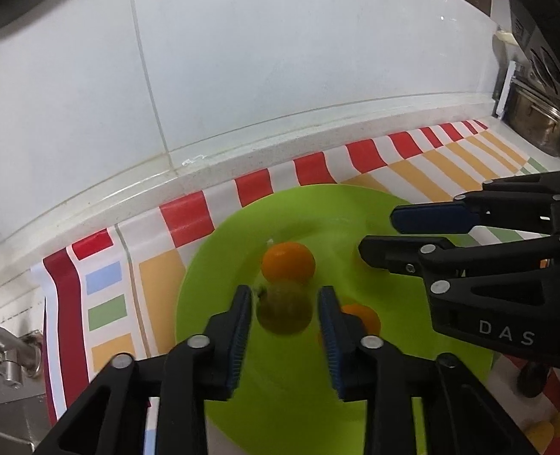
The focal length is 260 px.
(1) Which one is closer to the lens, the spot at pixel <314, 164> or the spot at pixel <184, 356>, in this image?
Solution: the spot at pixel <184, 356>
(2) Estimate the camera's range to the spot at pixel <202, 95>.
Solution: about 19.0cm
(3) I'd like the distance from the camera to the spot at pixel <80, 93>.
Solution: about 13.2cm
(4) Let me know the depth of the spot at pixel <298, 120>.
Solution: about 25.2cm
